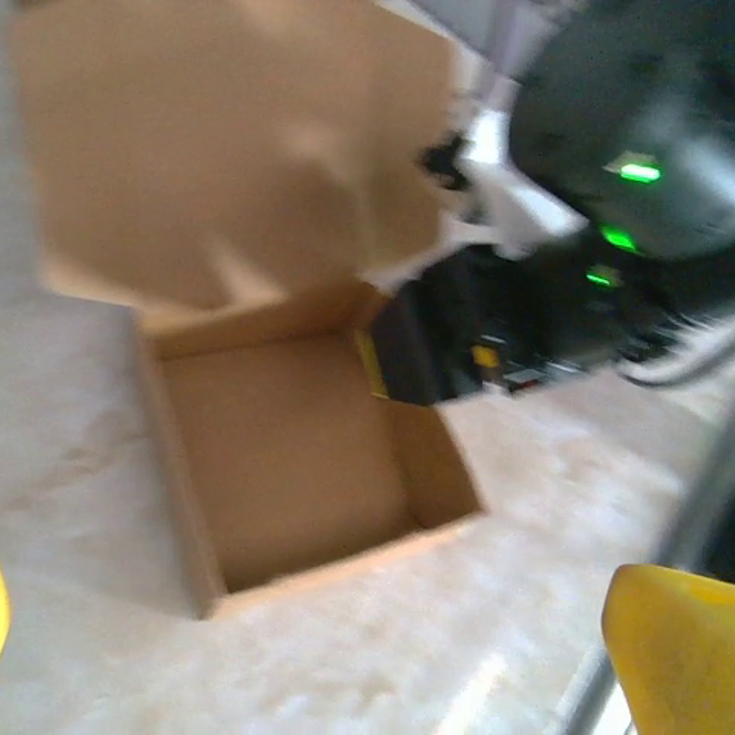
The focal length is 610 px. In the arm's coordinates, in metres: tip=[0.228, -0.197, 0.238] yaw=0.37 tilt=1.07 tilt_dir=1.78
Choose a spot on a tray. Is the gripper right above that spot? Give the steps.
Tray: at (296, 452)
Going straight down, the gripper lands at: (166, 711)
Offset right in the image ~ 0.058 m
Offset up in the image ~ 0.136 m
Image right, in the arm's axes = (cos(yaw), sin(yaw)) = (cos(0.37), sin(0.37)) = (0.932, 0.362)
Image up, in the arm's axes = (-sin(yaw), cos(yaw)) = (-0.362, 0.932)
Move = offset right * image right + offset up * image up = 0.058 * (0.932, 0.362) + 0.136 * (-0.362, 0.932) = (0.005, 0.148) m
Target = tip + move = (0.228, -0.197) + (0.005, 0.148) = (0.233, -0.049) m
Length of the move = sqrt(0.005**2 + 0.148**2) = 0.148 m
Lined up (within 0.02 m)? 0.148 >= 0.02, so no
